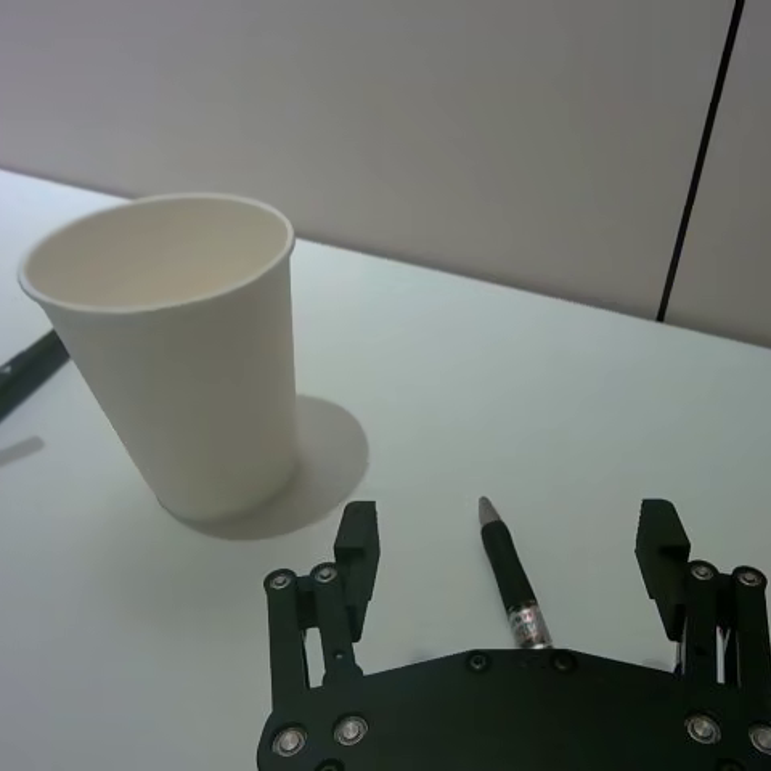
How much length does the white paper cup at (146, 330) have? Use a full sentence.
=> The longest measurement of the white paper cup at (146, 330) is around 12.7 centimetres.
